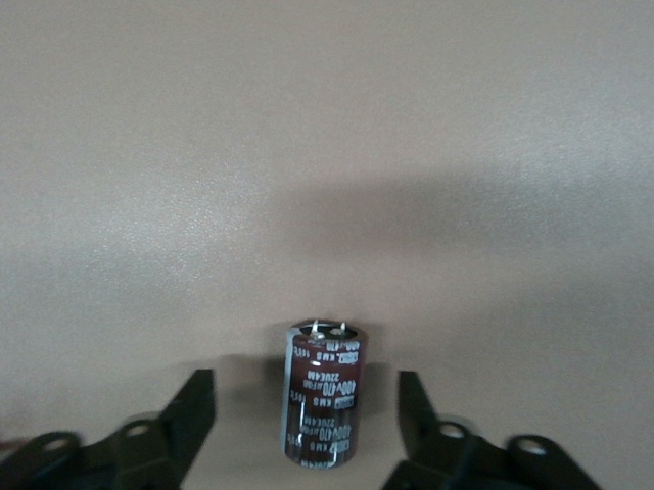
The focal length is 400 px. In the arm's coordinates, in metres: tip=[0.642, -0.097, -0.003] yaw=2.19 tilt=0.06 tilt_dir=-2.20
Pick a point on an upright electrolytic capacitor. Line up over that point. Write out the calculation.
Upright electrolytic capacitor: at (324, 397)
Where the gripper would land: (305, 398)
Gap right in the image: about 0.009 m
Gap up in the image: about 0.013 m
Image right, in the arm's axes = (cos(yaw), sin(yaw)) = (cos(2.19), sin(2.19)) = (-0.580, 0.814)
Image up, in the arm's axes = (-sin(yaw), cos(yaw)) = (-0.814, -0.580)
Move = gap right * image right + gap up * image up = 0.009 * (-0.580, 0.814) + 0.013 * (-0.814, -0.580) = (-0.016, 0.000) m
Goal = tip + move = (0.642, -0.097) + (-0.016, 0.000) = (0.626, -0.097) m
Length of the move = sqrt((-0.016)^2 + 0.000^2) = 0.016 m
Already lined up (within 0.02 m)? 0.016 < 0.02, so yes
